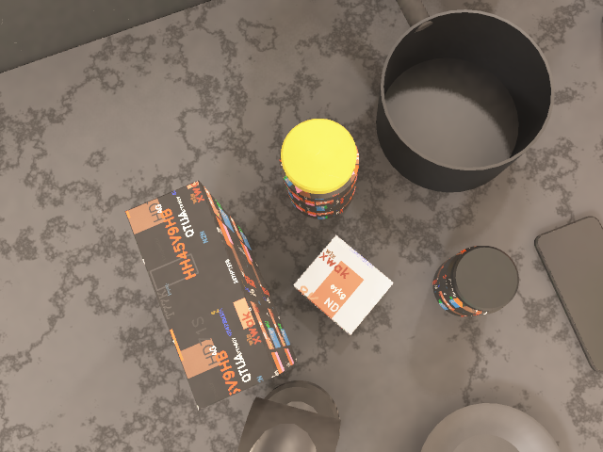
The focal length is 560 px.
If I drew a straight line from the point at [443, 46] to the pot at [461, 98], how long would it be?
The distance is about 6.2 cm.

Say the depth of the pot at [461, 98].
The camera is 64.5 cm from the pot at [461, 98].

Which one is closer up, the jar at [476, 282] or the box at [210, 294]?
The box is closer to the camera.

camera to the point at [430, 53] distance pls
Depth: 64.0 cm.

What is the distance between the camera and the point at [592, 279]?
Roughly 59.4 cm.

